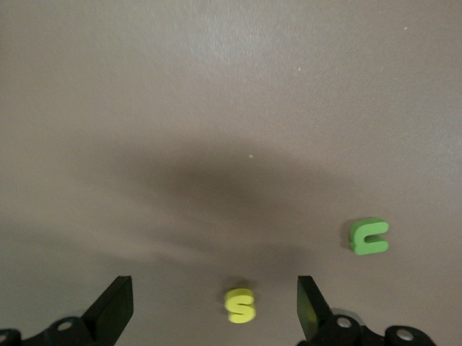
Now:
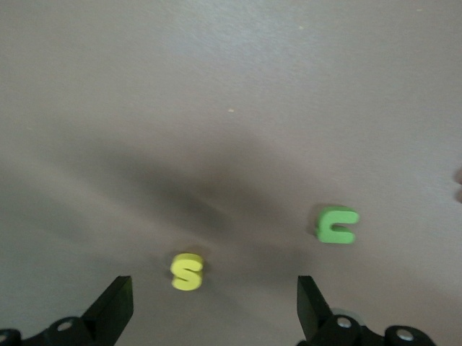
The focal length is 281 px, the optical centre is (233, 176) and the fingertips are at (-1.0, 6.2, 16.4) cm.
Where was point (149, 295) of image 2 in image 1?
[210, 332]
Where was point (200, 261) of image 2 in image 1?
[251, 295]
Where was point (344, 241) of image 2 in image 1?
[379, 250]
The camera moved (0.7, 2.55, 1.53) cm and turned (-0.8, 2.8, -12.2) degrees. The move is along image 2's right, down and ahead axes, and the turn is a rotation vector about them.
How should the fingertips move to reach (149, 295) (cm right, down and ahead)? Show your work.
Same point in image 1: (210, 332)
Lens distortion: small, but the point shifts too little to triangulate reliably
Estimated depth ≈ 20.0 cm
Right of the camera = (x − centre x) × depth / focal length = (149 − 233) × 20.0 / 281 = -6.0 cm
Down from the camera = (y − centre y) × depth / focal length = (295 − 176) × 20.0 / 281 = 8.5 cm
Offset = (right, down, depth) − fingertips = (-6.0, 8.5, 20.0) − (-1.0, 6.2, 16.4) = (-5.0, 2.3, 3.6) cm
Between the fingers? no
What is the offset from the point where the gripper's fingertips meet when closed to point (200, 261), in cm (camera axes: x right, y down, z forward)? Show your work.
Same point in image 1: (251, 295)
Lens distortion: small
Corrected for the turn = (251, 295) rotated by (0.8, -2.8, 12.2) degrees = (212, 290)
Parallax in y = 290 − 261 = 29 px
Pixels from centre = 290 − 176 = 114 px
Depth = (focal length × move down − pixels from centre × move ahead) / parallax = (281 × 2.55 − 114 × 1.53) / 29 = (716.55 − 174.42) / 29 = 542.13 / 29 = 18.7 cm
Right of the camera = (x − centre x) × depth / focal length = (200 − 233) × 18.7 / 281 = -2.2 cm
Down from the camera = (y − centre y) × depth / focal length = (261 − 176) × 18.7 / 281 = 5.7 cm
Offset = (right, down, depth) − fingertips = (-2.2, 5.7, 18.7) − (-1.0, 6.2, 16.4) = (-1.2, -0.5, 2.3) cm
Between the fingers? no
